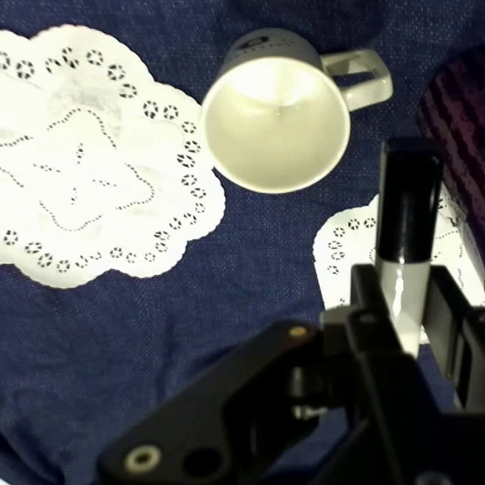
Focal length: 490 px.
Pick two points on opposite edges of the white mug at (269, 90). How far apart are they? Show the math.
Real size ≈ 9.7 cm
Edge pixels: (225, 56), (345, 150)
Size in the image = sqrt((345 - 225)^2 + (150 - 56)^2) = 152 px
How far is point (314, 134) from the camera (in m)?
0.340
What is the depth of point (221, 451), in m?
0.086
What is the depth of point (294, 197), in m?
0.461
